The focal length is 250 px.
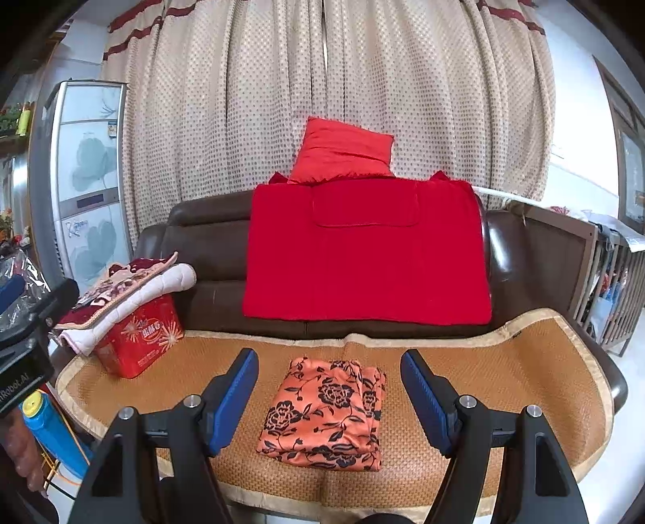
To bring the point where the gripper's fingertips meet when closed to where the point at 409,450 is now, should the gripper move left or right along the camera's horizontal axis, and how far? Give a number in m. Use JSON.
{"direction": "right", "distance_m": 0.153}

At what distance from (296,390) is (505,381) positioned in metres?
0.557

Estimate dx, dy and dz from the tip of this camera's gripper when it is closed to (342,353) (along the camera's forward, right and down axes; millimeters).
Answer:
(536, 39, 157)

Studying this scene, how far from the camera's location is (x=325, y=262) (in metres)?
0.831

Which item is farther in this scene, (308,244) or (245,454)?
(308,244)

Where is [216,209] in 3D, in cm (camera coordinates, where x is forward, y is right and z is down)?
(92.5, -46.6, -30.7)

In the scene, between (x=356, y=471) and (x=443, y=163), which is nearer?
(x=356, y=471)

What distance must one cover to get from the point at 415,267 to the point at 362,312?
234 millimetres

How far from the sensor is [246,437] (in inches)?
16.59

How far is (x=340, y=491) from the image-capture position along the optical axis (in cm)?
32.1

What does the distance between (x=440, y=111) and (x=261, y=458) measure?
52.23 inches

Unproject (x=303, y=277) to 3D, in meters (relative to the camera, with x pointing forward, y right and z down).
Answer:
(0.834, -0.084, -0.022)

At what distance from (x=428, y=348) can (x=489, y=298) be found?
12.29 inches

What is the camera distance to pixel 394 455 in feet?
1.211

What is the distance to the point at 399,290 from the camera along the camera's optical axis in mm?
786

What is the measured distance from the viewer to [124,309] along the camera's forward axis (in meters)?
0.548

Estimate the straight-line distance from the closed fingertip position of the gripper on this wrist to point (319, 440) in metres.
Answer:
0.314

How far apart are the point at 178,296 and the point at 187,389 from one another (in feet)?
1.458

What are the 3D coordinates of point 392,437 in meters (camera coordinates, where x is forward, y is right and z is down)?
(0.408, 0.127, 0.301)

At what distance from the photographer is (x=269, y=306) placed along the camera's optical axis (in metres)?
0.831

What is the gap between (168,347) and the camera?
74.8cm

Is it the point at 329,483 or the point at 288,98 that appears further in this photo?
the point at 288,98

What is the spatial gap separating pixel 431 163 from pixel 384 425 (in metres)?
1.058

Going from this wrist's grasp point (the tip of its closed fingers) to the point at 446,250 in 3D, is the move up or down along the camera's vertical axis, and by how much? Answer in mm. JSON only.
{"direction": "up", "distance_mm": 152}

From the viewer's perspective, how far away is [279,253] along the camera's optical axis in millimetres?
856
